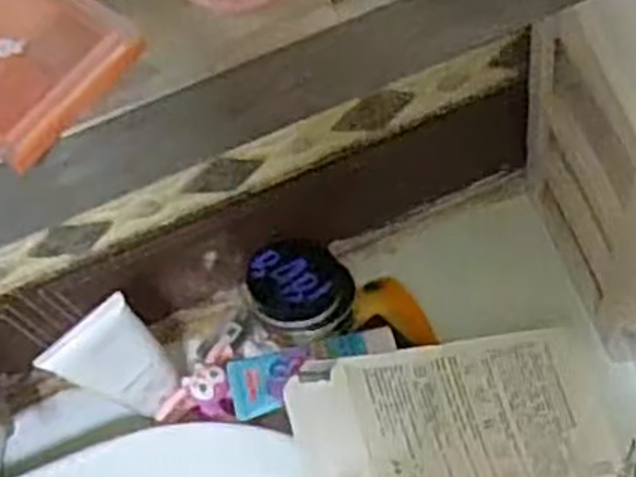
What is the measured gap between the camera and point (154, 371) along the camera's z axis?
0.628 m

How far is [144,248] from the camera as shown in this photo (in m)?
0.644

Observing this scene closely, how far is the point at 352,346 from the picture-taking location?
25.69 inches

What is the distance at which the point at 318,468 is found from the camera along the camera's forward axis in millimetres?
581

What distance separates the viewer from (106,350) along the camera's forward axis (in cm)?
58.2

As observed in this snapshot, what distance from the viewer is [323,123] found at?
0.590 m
